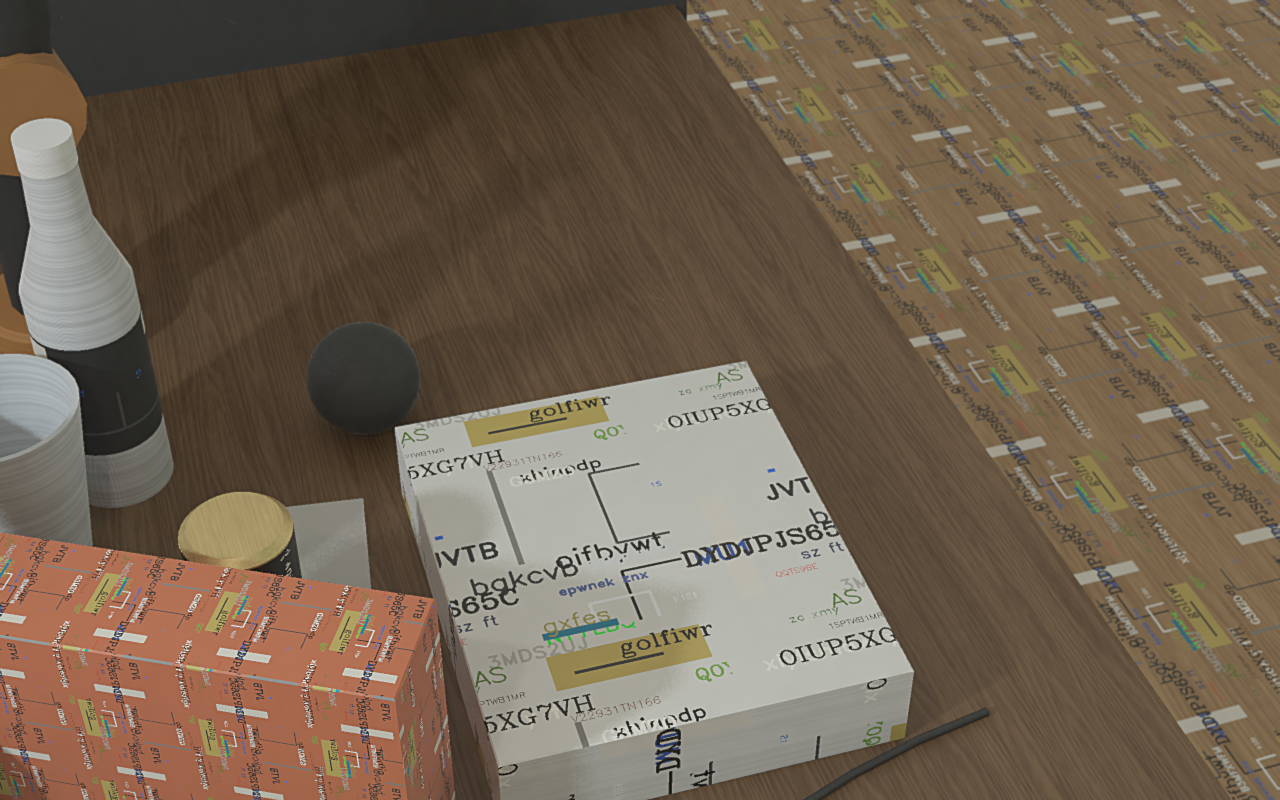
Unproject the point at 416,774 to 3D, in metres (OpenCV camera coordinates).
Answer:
(-0.098, 0.163, 0.829)

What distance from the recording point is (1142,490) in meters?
2.357

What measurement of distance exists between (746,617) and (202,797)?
0.910ft

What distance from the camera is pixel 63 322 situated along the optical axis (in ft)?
3.281

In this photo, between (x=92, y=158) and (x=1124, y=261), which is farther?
(x=1124, y=261)

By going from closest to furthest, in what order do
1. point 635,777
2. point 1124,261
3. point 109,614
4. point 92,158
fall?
point 109,614
point 635,777
point 92,158
point 1124,261

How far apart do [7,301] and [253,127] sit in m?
0.281

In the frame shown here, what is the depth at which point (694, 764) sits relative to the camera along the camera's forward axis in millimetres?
921

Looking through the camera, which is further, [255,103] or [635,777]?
[255,103]

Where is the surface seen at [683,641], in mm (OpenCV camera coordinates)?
(21, 119, 939)

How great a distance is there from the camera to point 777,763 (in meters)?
0.940

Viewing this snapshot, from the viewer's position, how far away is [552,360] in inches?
46.82

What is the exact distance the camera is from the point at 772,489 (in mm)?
1023

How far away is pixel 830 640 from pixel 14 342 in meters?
0.542

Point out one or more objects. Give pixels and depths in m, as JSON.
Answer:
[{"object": "bottle", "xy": [89, 321], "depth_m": 1.003}]

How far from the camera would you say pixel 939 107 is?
3.046m

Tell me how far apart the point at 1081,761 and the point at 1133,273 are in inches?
73.12

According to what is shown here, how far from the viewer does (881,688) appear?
92.6 cm
